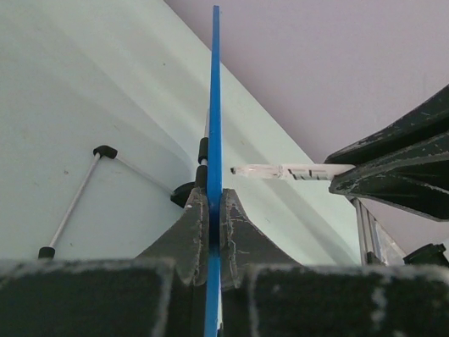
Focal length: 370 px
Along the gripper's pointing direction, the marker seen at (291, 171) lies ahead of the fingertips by 2.1 in.
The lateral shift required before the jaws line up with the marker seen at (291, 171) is 1.8 in to the right.
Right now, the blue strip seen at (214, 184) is 0.4 in from the gripper tips.
